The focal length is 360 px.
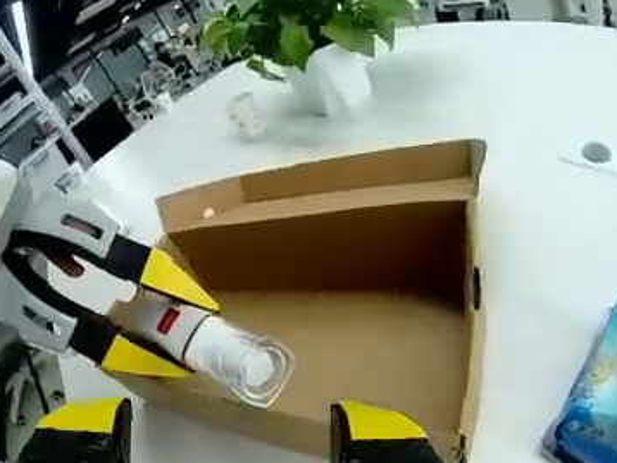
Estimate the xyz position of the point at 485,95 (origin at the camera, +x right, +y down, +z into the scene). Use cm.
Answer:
(28.7, -20.8, 49.9)

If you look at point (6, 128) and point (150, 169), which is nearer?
point (150, 169)

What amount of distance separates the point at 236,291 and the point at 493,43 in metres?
0.740

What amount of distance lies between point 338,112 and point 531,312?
510 mm

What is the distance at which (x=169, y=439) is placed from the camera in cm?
26.2

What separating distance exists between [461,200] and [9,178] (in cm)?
26.1

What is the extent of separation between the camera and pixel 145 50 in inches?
199.57

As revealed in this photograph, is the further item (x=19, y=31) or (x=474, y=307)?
(x=19, y=31)

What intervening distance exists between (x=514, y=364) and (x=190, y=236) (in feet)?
1.008

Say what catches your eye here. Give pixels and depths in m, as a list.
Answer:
- open brown cardboard shoe box [385,326]: 0.280 m
- potted green plant [316,16]: 0.501 m

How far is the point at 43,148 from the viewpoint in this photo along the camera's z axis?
1.717 metres

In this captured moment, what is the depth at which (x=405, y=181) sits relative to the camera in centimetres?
38.7

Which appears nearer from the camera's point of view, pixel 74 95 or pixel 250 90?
pixel 250 90

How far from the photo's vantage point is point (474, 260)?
18.5 cm

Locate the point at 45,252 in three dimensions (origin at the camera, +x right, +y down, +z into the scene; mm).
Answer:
(-156, 13, 177)

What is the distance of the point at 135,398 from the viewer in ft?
1.016

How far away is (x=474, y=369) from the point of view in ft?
0.473

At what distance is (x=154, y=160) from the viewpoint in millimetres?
935
